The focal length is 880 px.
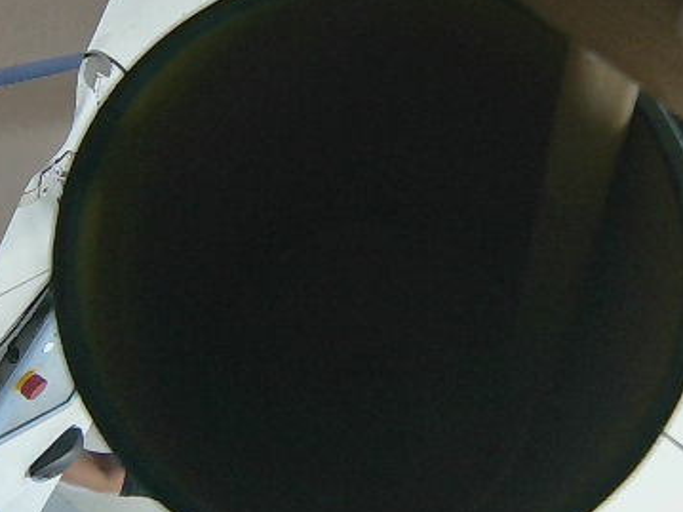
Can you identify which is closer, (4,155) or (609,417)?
(609,417)

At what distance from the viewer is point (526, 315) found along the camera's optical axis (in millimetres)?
150

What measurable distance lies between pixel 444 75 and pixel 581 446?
6.0 centimetres

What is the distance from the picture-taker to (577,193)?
12.7 centimetres

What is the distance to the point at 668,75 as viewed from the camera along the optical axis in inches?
3.92

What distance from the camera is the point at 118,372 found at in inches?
4.78

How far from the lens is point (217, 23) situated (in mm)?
122

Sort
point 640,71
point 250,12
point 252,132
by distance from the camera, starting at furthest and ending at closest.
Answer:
point 252,132, point 250,12, point 640,71

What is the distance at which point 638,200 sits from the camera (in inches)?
4.76

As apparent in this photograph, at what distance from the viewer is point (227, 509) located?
0.12 m

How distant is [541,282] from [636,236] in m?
0.02

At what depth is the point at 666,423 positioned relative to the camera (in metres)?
0.11

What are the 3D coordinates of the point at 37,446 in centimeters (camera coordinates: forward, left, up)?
(139.0, 46.7, -29.1)

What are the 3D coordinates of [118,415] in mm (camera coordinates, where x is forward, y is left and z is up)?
(113, 28, -20)

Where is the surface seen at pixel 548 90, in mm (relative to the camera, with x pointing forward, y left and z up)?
(136, -32, 26)

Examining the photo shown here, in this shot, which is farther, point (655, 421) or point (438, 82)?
point (438, 82)

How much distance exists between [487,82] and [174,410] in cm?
7.1

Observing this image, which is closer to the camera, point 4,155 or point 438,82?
point 438,82

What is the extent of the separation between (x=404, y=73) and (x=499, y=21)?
19mm

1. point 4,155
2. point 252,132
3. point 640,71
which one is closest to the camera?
point 640,71

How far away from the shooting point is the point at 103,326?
0.399 feet

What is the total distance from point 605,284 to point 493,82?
3.6 cm

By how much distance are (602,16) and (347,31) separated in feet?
0.14
